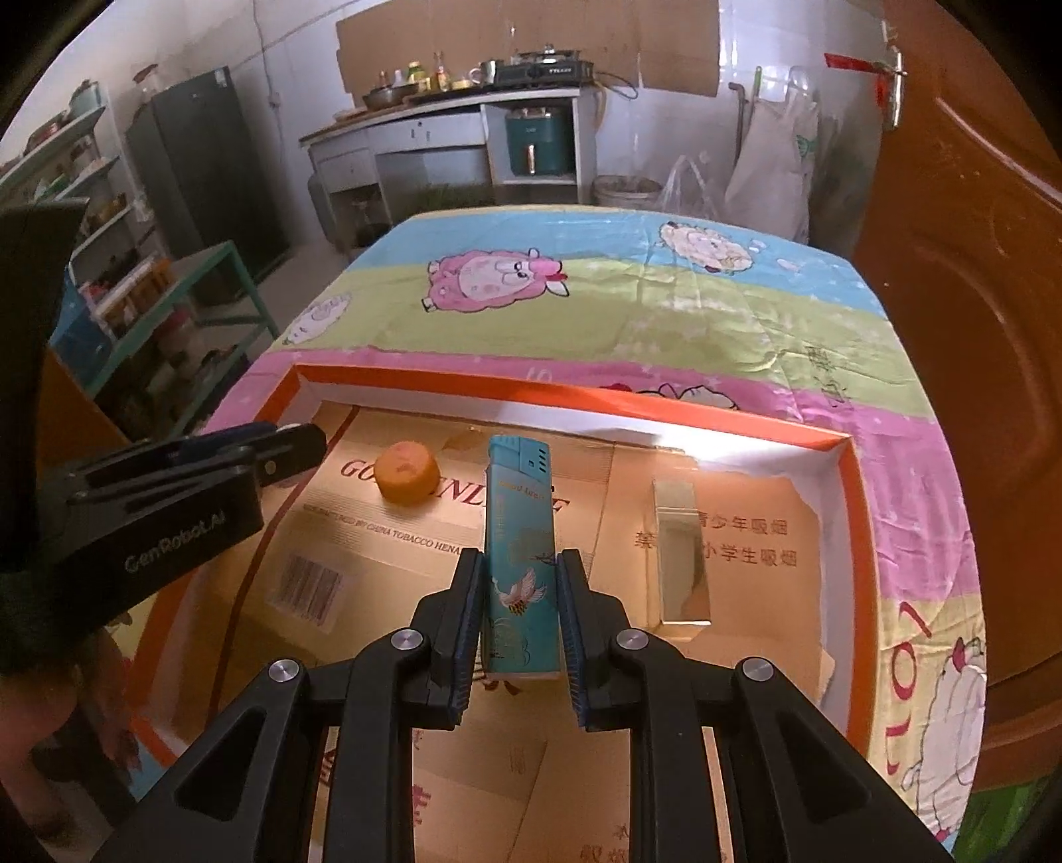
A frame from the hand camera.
Prompt: A time-of-flight sensor at the camera times light round trips. Which gives the shorter round trip: the orange cap @ column 407, row 473 or the teal lighter?
Response: the teal lighter

Prompt: If pixel size alone were used to judge real size, would that method underestimate or overestimate the teal lighter relative to the orange cap @ column 407, row 473?
Response: overestimate

